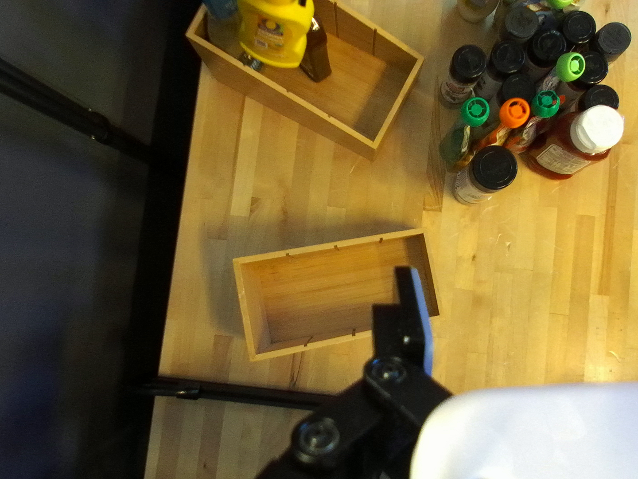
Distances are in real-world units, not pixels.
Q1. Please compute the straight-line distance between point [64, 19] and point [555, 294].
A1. About 78.8 cm, straight-line.

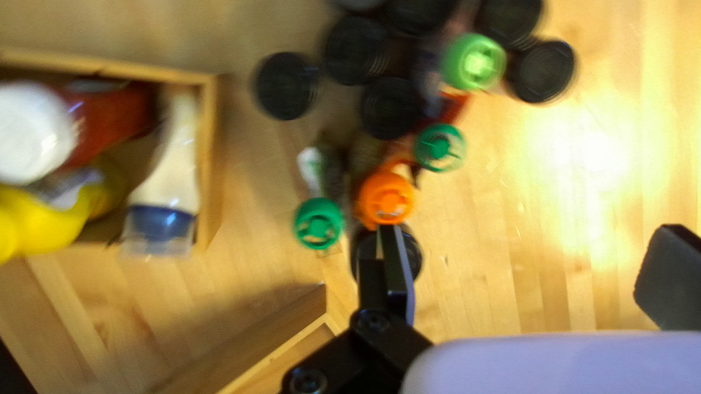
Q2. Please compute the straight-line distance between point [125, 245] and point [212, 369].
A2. About 18.9 cm, straight-line.

